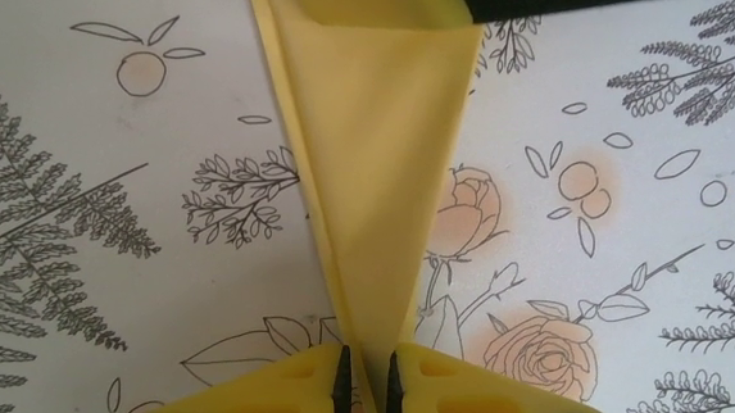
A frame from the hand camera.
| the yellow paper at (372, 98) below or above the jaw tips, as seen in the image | above |
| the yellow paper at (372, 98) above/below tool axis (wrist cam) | 4.5 centimeters up |
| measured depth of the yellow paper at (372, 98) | 9.4 centimeters |
